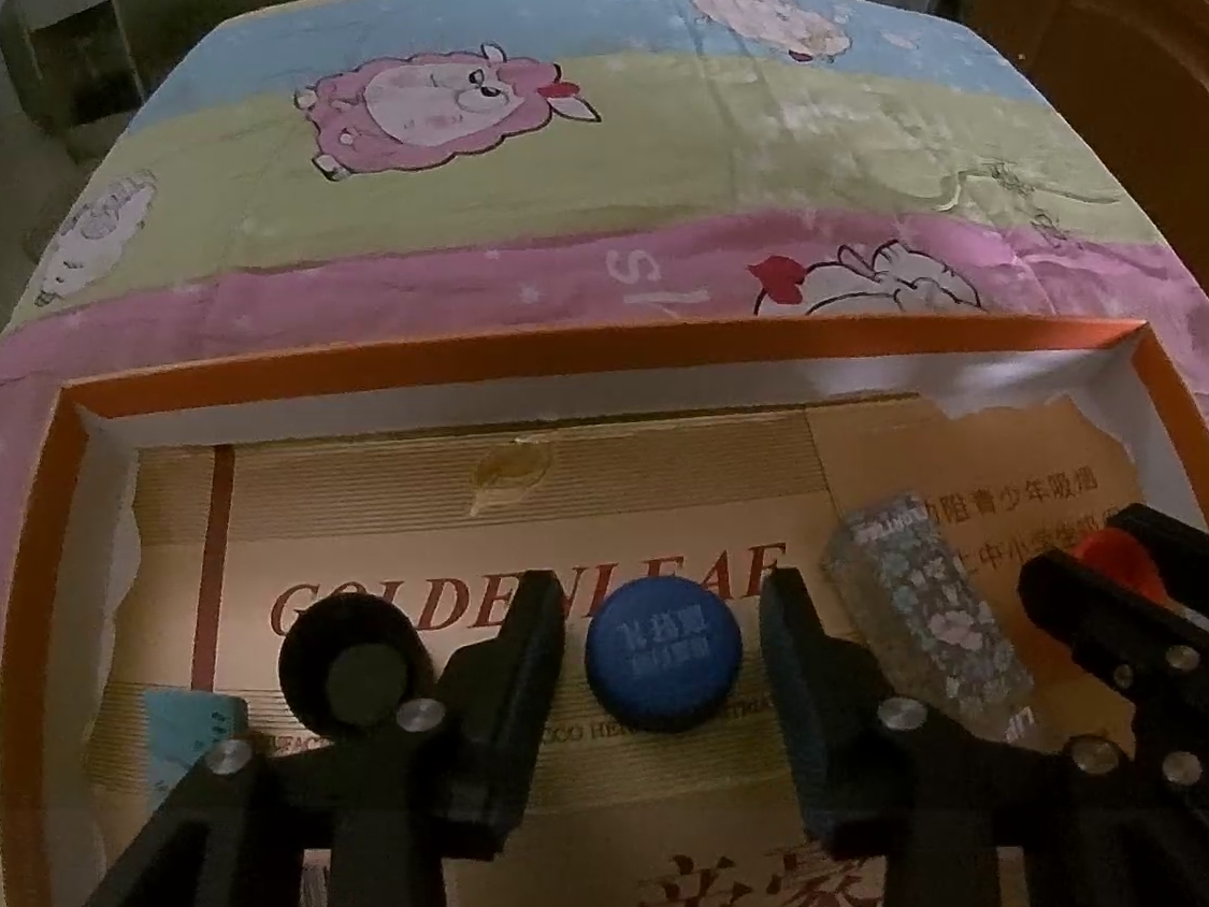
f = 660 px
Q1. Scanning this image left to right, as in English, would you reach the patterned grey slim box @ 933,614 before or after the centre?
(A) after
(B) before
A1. (A) after

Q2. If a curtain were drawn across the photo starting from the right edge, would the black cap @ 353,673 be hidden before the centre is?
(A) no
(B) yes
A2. (A) no

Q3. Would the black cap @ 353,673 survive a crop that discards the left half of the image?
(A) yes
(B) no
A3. (B) no

